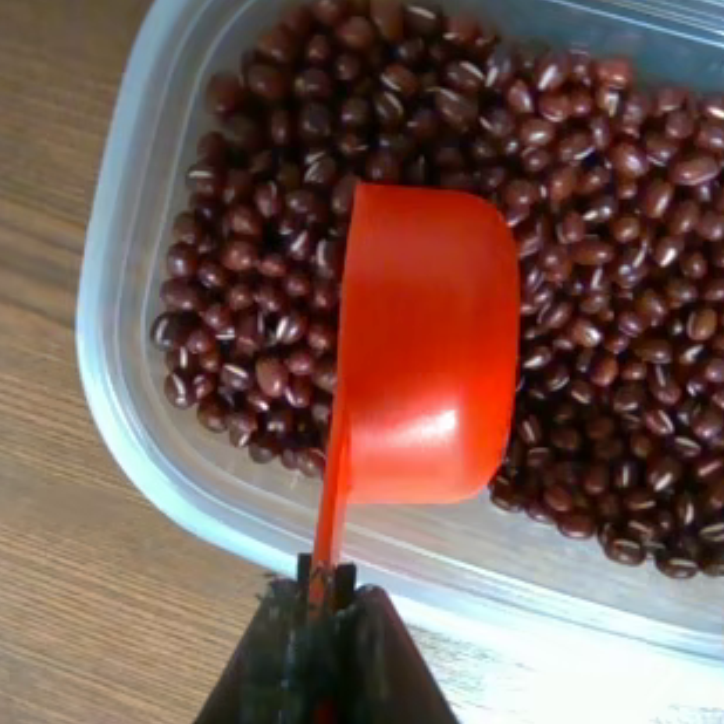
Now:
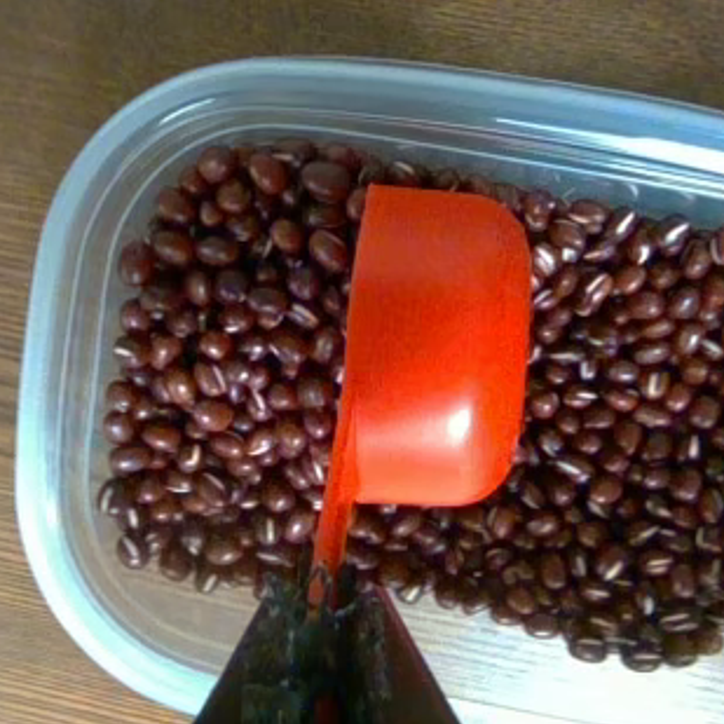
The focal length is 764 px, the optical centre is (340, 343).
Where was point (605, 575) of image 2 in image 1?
[655, 485]
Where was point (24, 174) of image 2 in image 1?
[100, 34]
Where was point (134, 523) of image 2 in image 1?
[187, 363]
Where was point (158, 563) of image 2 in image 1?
[204, 408]
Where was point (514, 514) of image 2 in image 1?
[563, 408]
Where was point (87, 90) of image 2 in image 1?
out of view
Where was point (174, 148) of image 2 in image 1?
out of view
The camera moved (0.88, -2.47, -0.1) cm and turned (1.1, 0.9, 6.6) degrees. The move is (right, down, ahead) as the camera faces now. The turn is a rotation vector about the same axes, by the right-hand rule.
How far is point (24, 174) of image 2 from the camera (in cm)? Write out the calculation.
Match in image 1: (100, 34)
Lens distortion: small
With the camera's turn undone = (100, 34) rotated by (-1.1, -0.9, -6.6) degrees = (55, 79)
Shift in y = 79 - 174 = -95 px
Pixels from centre = 79 - 343 = -264 px
Depth = (focal length * move down - pixels from centre * move ahead) / shift = (764 * (-2.47) - (-264) * (-0.1)) / (-95) = (-1887.08 - 26.4) / (-95) = -1913.48 / (-95) = 20.1 cm
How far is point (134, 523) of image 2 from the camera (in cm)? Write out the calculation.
Match in image 1: (187, 363)
Lens distortion: small
With the camera's turn undone = (187, 363) rotated by (-1.1, -0.9, -6.6) degrees = (179, 396)
Shift in y = 396 - 523 = -127 px
Pixels from centre = 396 - 343 = 53 px
Depth = (focal length * move down - pixels from centre * move ahead) / shift = (764 * (-2.47) - 53 * (-0.1)) / (-127) = (-1887.08 - (-5.3)) / (-127) = -1881.78 / (-127) = 14.8 cm
